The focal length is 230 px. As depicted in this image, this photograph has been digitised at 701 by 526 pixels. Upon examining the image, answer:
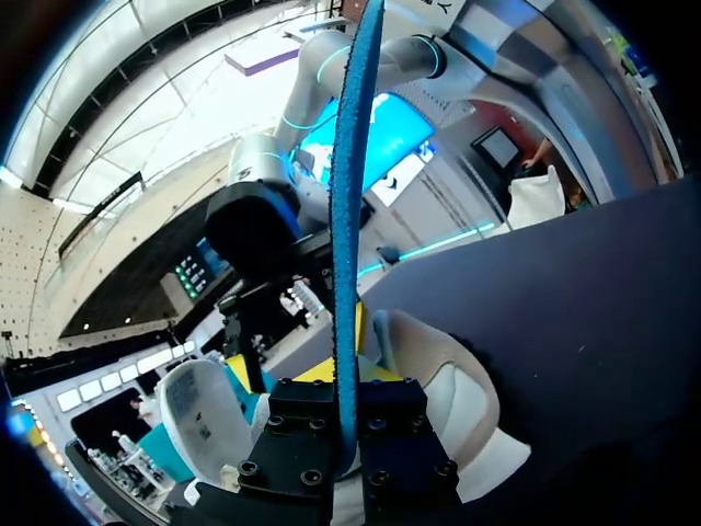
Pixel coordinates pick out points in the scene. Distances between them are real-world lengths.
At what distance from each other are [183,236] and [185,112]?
11.624 feet

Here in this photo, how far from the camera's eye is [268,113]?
466.1 cm

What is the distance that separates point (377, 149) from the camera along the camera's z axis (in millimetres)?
1325

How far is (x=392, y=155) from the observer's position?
1303mm

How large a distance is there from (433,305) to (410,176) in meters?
3.862

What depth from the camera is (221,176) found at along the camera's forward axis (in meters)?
5.039

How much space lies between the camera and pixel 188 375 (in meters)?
0.106

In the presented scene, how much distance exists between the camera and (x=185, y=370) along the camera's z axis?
0.105 meters

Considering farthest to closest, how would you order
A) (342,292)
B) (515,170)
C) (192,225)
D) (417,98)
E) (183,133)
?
1. (192,225)
2. (183,133)
3. (417,98)
4. (515,170)
5. (342,292)

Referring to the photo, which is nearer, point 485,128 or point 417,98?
point 485,128

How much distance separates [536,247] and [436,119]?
2815mm

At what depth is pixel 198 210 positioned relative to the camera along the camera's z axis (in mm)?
5261

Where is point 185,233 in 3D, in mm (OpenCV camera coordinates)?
(-4785, -1013, 5540)

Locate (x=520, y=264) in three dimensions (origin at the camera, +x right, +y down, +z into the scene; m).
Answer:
(0.237, -0.005, 0.255)

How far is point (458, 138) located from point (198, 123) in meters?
5.676

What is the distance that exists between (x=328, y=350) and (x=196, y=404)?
0.526m

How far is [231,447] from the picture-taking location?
0.366ft

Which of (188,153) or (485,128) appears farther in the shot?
(188,153)

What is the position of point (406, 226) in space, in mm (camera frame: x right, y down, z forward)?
(1280, -926, 4931)

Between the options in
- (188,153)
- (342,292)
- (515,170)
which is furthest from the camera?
(188,153)

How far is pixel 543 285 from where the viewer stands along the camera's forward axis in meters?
0.185

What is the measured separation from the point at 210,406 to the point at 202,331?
799.2 cm

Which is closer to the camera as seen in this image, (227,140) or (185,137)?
(185,137)
